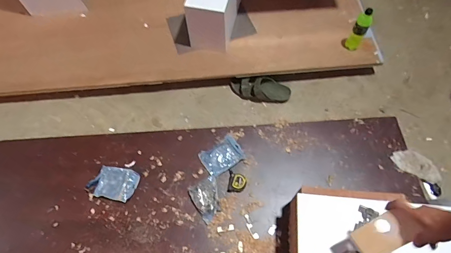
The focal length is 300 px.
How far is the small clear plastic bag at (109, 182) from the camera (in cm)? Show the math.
Opposite edges: (89, 181), (135, 191)
True size ≈ 19.8 cm
Apparent size = √((135 - 89)² + (191 - 181)²) = 47 px
Distance from the camera = focal length · true size / apparent size = 300 · 19.8 / 47 = 126.4 cm
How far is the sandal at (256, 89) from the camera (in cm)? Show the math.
Opposite edges: (230, 87), (291, 90)
True size ≈ 29.3 cm
Apparent size = √((291 - 230)² + (90 - 87)²) = 61 px
Distance from the camera = focal length · true size / apparent size = 300 · 29.3 / 61 = 144.1 cm
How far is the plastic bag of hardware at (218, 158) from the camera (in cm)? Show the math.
Opposite edges: (204, 167), (240, 145)
True size ≈ 18.0 cm
Apparent size = √((240 - 204)² + (167 - 145)²) = 42 px
Distance from the camera = focal length · true size / apparent size = 300 · 18.0 / 42 = 128.6 cm
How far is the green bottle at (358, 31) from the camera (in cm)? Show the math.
Opposite edges: (371, 8), (349, 50)
True size ≈ 21.8 cm
Apparent size = √((371 - 349)² + (50 - 8)²) = 47 px
Distance from the camera = focal length · true size / apparent size = 300 · 21.8 / 47 = 139.1 cm
